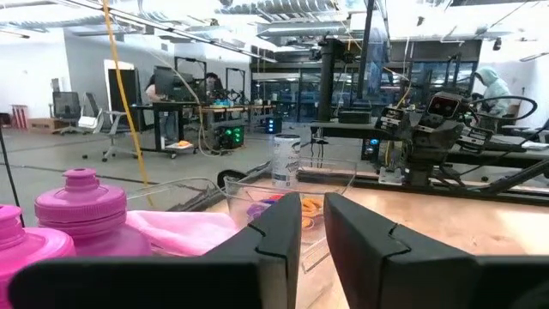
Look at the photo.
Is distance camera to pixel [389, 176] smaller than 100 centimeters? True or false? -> true
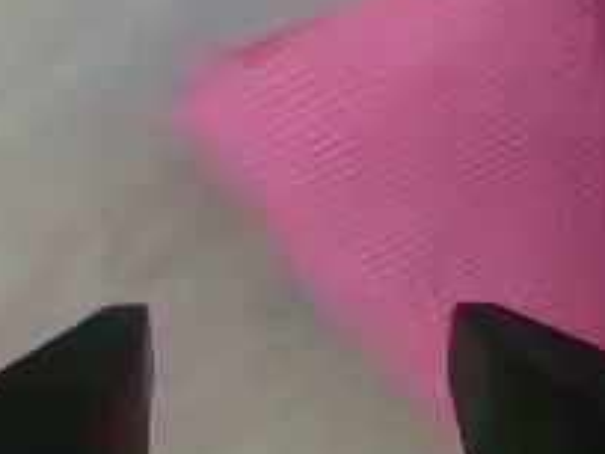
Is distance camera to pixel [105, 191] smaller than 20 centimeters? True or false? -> true
